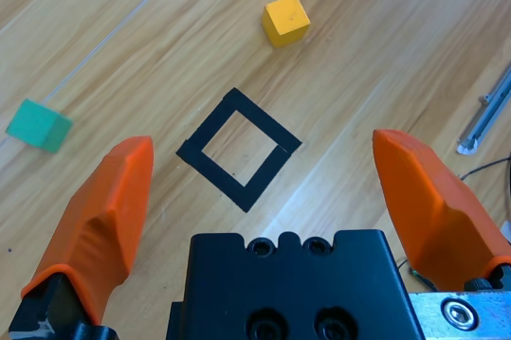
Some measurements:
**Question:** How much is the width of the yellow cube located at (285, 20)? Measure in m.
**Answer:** around 0.05m

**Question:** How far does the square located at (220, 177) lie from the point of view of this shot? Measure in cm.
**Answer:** around 42cm

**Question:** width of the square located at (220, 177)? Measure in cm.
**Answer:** around 10cm

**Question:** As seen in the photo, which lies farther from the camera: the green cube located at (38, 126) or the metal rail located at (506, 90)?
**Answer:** the metal rail

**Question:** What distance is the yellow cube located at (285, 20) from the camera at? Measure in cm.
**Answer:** around 42cm

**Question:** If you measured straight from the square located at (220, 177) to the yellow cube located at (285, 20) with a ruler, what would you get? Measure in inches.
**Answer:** around 8in

